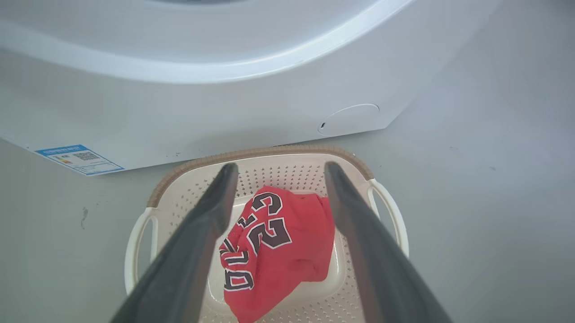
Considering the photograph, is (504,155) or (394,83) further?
(504,155)

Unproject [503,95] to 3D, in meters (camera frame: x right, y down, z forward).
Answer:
(0.619, -0.171, 0.595)

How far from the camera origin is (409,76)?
1.051ft

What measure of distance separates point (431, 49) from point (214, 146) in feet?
1.18

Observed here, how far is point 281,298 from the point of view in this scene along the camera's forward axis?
305mm

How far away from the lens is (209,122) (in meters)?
0.33

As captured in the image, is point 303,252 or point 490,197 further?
point 490,197

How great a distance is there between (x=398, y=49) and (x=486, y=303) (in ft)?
1.56

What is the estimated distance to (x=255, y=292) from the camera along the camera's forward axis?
11.36 inches

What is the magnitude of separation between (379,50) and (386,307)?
0.913ft

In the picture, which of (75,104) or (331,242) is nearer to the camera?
(75,104)

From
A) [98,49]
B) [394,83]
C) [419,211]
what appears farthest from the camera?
[419,211]

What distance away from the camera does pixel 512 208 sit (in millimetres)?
453

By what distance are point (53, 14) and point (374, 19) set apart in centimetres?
29.4

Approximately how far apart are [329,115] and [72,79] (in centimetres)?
33.3

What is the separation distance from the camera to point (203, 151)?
1.348 feet

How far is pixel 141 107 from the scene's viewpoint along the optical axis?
0.883 feet

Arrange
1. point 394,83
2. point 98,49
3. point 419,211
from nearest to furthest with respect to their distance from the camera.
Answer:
1. point 98,49
2. point 394,83
3. point 419,211

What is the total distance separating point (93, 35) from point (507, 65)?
39.18 inches

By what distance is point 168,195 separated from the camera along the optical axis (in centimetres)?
29.9

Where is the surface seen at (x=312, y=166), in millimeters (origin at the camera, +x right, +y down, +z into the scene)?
(43, 18, 352)

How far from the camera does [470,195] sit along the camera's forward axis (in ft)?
1.52

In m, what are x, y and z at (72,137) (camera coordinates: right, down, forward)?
(-0.290, -0.025, 0.292)
